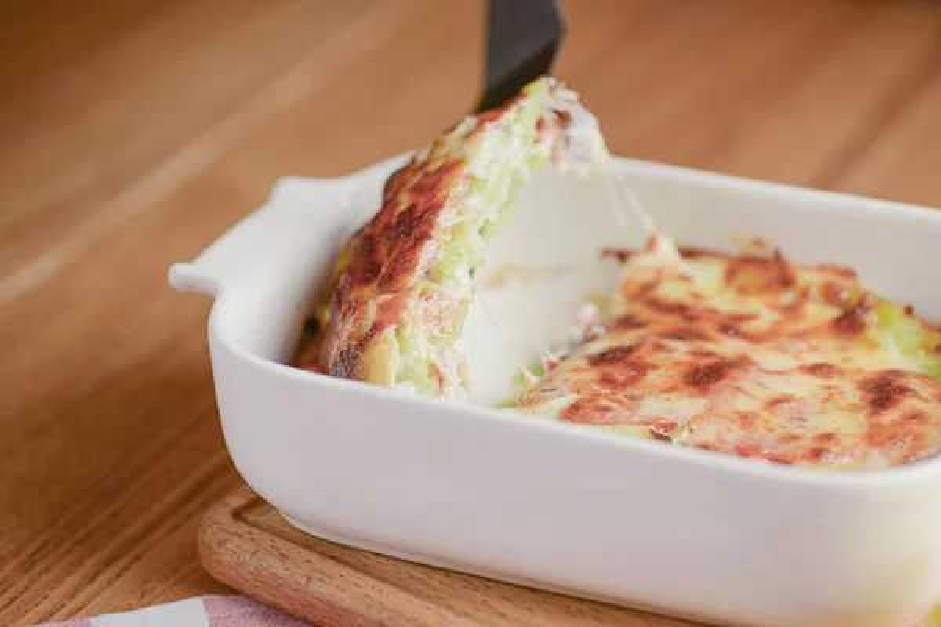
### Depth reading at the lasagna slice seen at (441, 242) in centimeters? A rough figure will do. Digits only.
55

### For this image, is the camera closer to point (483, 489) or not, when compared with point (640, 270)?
Yep.

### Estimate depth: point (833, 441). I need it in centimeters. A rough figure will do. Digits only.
51

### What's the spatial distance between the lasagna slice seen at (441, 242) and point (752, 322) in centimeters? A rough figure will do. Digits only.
10

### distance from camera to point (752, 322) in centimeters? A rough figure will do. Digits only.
59

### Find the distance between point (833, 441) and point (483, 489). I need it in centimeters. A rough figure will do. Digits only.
9

